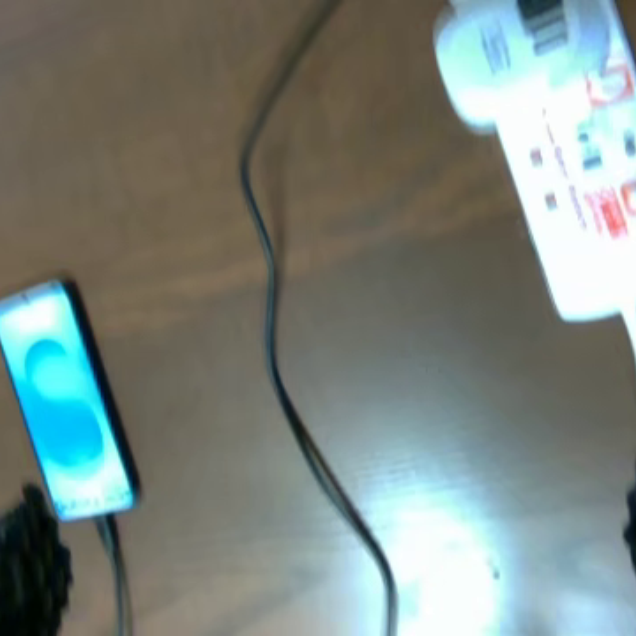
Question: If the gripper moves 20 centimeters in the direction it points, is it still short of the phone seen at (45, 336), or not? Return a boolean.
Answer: True

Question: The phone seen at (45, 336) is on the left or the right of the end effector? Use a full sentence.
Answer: The phone seen at (45, 336) lies to the gripper's left.

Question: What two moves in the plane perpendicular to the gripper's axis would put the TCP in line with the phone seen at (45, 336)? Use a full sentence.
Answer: In the gripper's frame, pointing the fingers straight at the phone seen at (45, 336) calls for a shift of 19.6 centimeters to the left and 10.7 centimeters down.

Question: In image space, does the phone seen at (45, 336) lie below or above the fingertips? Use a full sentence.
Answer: In the photo, the phone seen at (45, 336) is above the fingertips.

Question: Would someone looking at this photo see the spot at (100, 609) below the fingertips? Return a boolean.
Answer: True.

